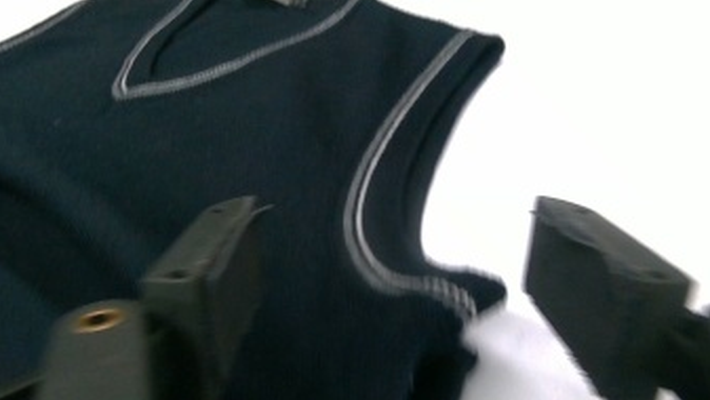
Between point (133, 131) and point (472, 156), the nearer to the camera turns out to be point (472, 156).
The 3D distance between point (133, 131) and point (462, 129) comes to 7 in.
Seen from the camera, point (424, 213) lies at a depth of 7 in.
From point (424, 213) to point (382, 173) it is 1 in.
